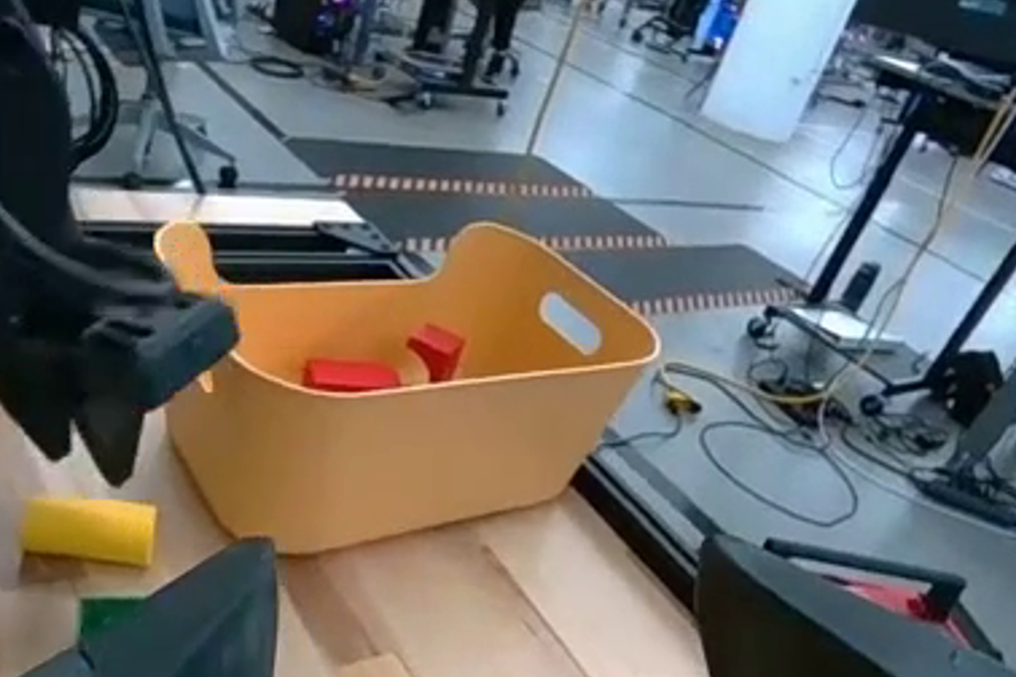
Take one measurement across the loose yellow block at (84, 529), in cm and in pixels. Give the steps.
Real size ≈ 6.2 cm
Edges: (21, 523), (155, 537)
Size in the image = √((155 - 21)² + (537 - 523)²) = 135 px
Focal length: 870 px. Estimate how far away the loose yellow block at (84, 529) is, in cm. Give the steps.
Depth = focal length · real size / size in the image = 870 · 6.2 / 135 = 40.0 cm
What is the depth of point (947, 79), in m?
2.56
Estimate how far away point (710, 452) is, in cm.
243.8
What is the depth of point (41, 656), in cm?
37.2
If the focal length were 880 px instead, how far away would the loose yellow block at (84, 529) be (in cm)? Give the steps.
Depth = focal length · real size / size in the image = 880 · 6.2 / 135 = 40.4 cm
